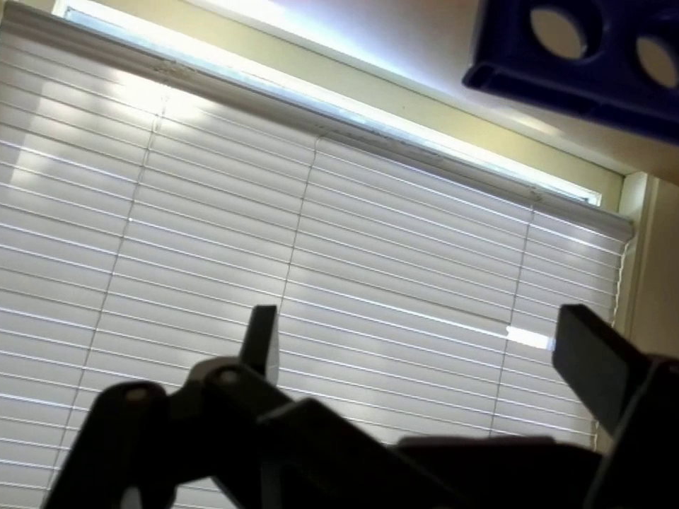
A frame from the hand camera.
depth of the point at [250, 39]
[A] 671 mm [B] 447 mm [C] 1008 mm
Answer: A
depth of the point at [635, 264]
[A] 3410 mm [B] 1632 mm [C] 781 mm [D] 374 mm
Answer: C
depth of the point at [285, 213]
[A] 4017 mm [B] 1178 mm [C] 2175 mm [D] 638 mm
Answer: D
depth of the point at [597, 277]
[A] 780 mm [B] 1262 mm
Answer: A
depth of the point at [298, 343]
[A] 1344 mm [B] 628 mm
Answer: B
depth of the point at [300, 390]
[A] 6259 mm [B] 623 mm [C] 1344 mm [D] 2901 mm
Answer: B
